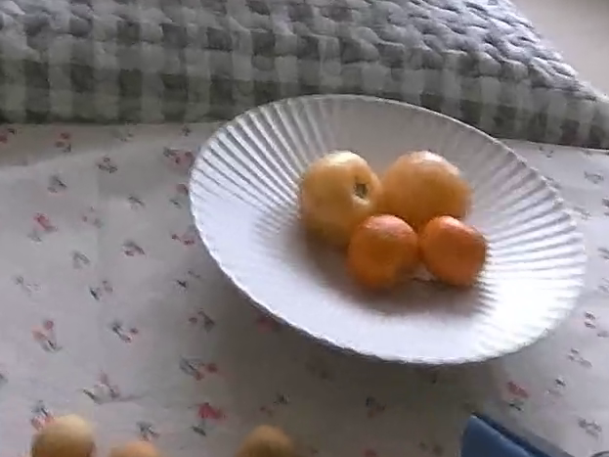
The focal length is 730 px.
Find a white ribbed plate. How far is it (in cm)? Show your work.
Position in the image: (247, 171)
Opposite edges: (190, 178), (582, 281)
Size in pixels = √((582 - 190)² + (281 - 178)²) = 405 px
Physical size ≈ 21.3 cm
Distance = focal length · physical size / size in pixels = 730 · 21.3 / 405 = 38.4 cm
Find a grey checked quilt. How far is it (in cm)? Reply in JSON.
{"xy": [35, 13], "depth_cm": 46.1}
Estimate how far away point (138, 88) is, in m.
0.47
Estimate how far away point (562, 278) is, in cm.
35.0
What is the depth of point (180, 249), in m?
0.40
